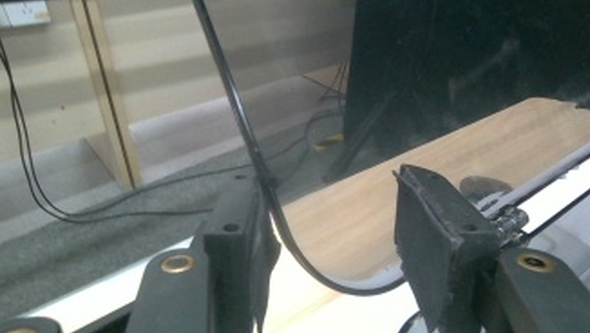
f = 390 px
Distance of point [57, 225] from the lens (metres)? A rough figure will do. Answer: ~1.23 m.
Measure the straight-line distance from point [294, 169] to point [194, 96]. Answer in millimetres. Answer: ~1309 mm.
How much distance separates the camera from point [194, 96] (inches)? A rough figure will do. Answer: ~54 in.
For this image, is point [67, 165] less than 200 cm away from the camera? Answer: Yes.
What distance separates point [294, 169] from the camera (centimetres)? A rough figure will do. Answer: ~12 cm.
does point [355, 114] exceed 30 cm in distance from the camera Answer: No.
